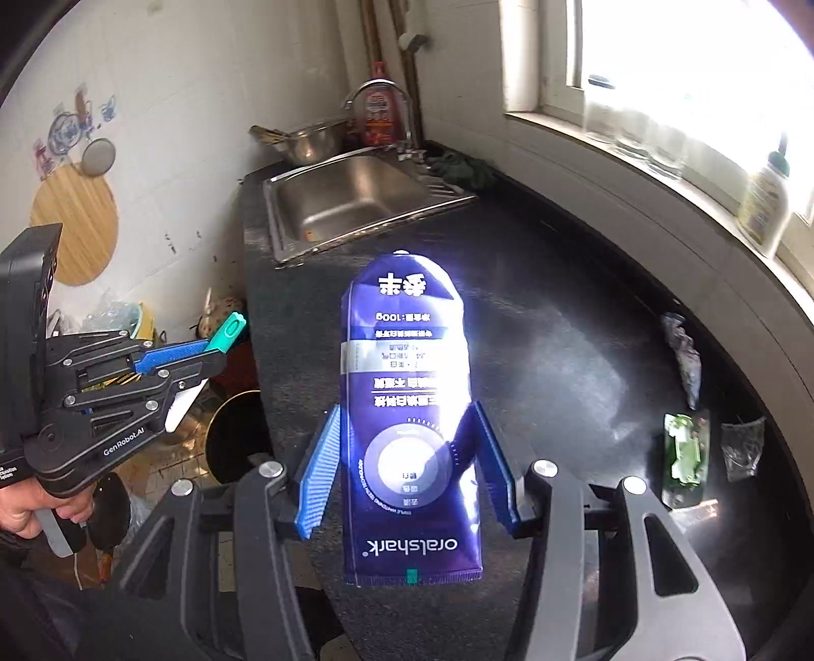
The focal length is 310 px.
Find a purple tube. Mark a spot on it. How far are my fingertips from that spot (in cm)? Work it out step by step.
Where the fingertips would meet: pixel (412, 419), depth ≈ 12.9 cm
Purple tube: pixel (408, 450), depth ≈ 10.8 cm
Ahead = object depth - fingertip depth = 10.8 - 12.9 = -2.1 cm
Right of the fingertips ≈ -0.2 cm
Down from the fingertips ≈ 0.6 cm
Distance = √(ahead² + right² + down²) = √((-2.1)² + (-0.2)² + 0.6²) = 2.2 cm
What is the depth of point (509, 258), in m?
0.444
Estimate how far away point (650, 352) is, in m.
0.314
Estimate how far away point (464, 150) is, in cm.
63.7
